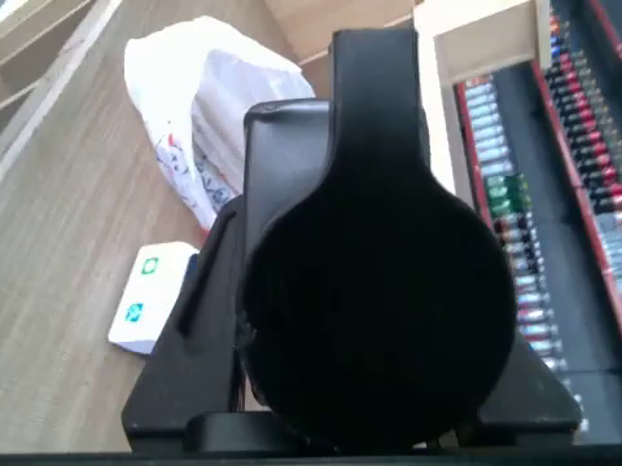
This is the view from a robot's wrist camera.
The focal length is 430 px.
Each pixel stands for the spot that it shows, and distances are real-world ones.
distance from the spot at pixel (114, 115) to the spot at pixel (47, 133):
0.081 m
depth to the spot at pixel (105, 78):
0.401 m
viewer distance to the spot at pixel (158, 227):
0.437 m
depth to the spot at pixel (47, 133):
0.334 m
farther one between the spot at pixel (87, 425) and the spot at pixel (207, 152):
the spot at pixel (207, 152)
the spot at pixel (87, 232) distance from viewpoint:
0.355 m
